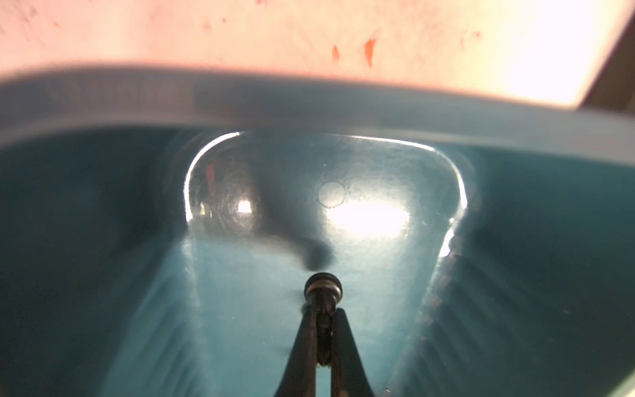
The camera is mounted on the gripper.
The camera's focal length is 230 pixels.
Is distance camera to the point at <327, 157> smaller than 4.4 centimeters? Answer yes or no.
no

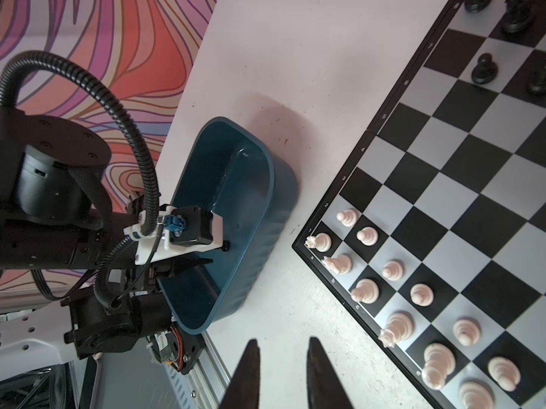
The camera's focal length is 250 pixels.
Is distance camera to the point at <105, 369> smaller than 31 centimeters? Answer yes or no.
no

